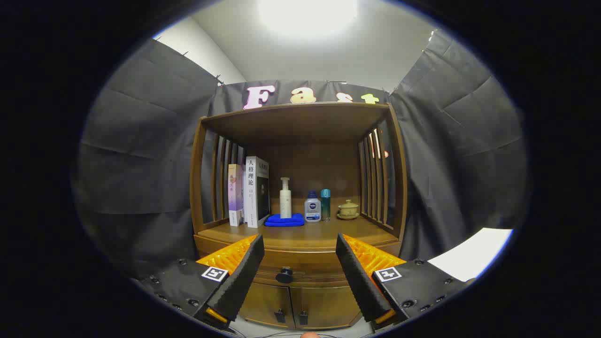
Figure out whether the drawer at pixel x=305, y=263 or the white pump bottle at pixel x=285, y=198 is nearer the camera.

drawer

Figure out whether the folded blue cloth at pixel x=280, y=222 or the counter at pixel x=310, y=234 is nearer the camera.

counter

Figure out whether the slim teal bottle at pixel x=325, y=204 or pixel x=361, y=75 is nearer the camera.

slim teal bottle at pixel x=325, y=204

